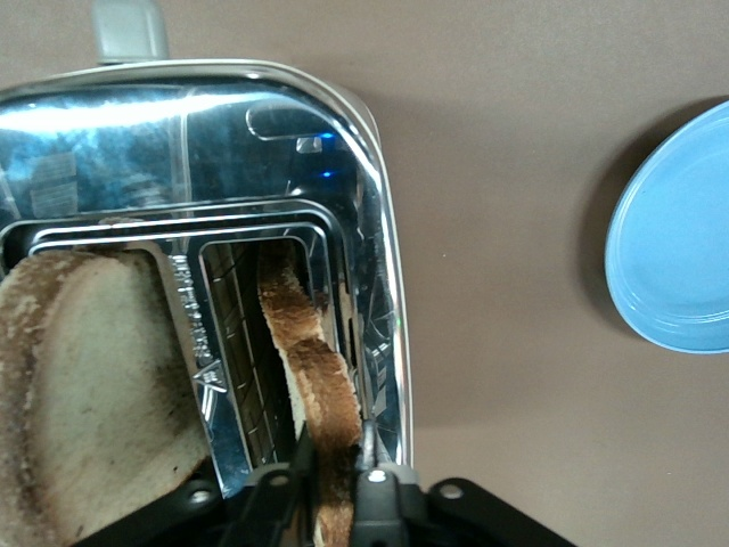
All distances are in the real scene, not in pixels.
measured distance point 50,347 to point 672,424 ... 48.9 cm
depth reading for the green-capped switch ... no green-capped switch in view
the blue plate camera range ... 33.4 cm
depth reading for the toasted bread slice @ 316,359 ... 14.2 cm
